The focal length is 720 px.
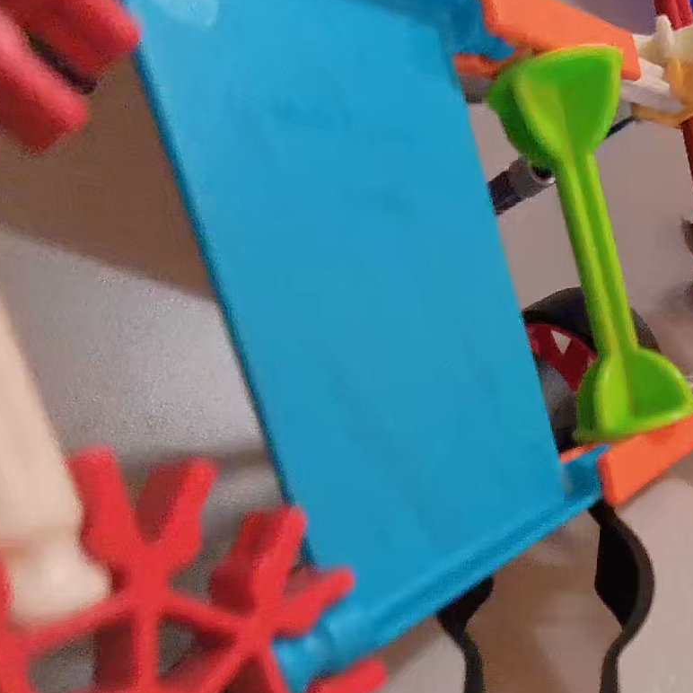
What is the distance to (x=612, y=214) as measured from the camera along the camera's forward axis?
9.85 inches

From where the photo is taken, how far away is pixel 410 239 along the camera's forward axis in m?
0.083

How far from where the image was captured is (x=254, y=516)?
69 mm

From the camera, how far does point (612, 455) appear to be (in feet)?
0.304

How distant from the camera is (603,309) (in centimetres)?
9.8

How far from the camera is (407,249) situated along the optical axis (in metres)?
0.082
